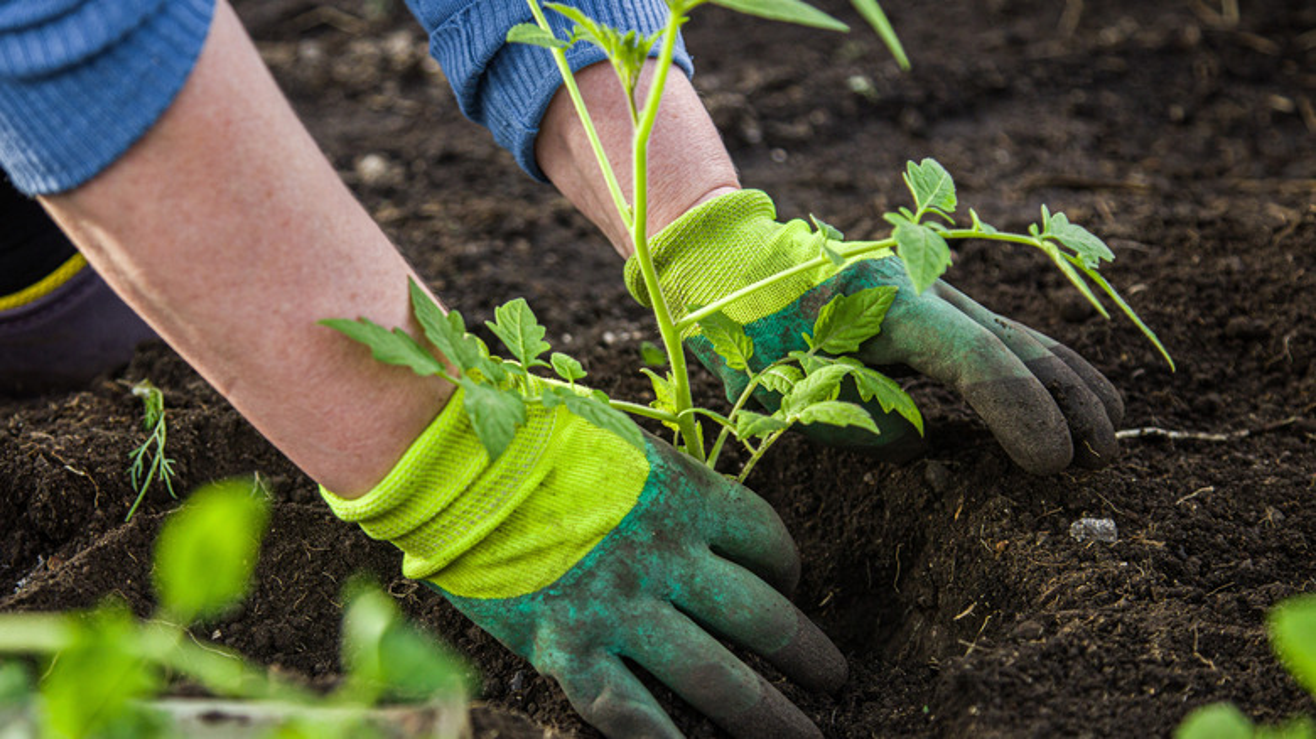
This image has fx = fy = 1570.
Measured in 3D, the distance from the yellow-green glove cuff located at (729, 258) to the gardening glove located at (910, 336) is 0.083 m.
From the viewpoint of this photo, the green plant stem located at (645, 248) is 0.591 m away.
